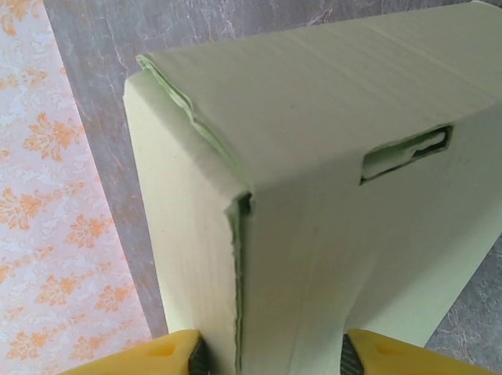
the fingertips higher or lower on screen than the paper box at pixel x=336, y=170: Lower
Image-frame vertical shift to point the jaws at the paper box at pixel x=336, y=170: Up
